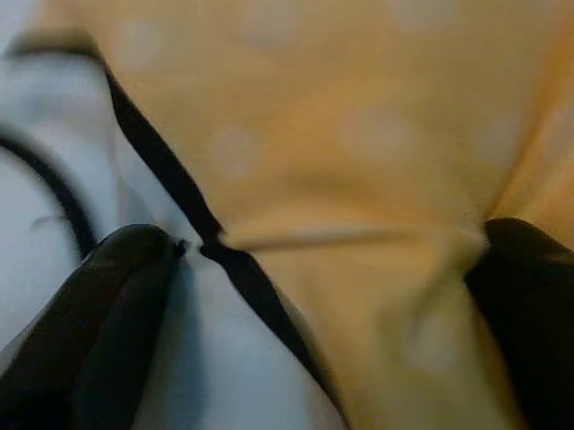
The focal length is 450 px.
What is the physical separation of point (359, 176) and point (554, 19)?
0.051 metres

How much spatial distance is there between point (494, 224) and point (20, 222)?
9.9cm

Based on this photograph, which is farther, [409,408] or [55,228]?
[55,228]

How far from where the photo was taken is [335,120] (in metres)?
0.084

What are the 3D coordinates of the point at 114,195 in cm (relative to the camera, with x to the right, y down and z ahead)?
(-3.7, -0.4, 9.6)

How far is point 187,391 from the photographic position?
0.086m

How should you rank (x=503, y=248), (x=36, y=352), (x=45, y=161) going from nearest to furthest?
(x=36, y=352) < (x=503, y=248) < (x=45, y=161)

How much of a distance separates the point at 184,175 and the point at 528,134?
70 mm

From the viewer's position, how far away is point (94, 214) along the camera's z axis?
0.315 ft

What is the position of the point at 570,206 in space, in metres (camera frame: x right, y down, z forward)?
(0.057, -0.002, 0.091)

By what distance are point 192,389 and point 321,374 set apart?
25mm

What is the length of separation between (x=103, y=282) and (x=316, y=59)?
0.176ft

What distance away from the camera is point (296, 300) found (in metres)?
0.084

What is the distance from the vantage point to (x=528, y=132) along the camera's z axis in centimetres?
9.1

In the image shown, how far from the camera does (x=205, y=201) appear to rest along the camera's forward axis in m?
0.092

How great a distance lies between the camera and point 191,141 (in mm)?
92

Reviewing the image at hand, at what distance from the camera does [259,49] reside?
0.085 meters

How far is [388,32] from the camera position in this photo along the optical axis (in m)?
0.082

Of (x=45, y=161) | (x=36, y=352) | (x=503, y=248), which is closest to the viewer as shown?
(x=36, y=352)

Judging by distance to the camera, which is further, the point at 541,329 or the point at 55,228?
the point at 55,228

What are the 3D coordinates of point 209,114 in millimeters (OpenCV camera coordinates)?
(-15, -20, 90)

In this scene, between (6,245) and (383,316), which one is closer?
(383,316)
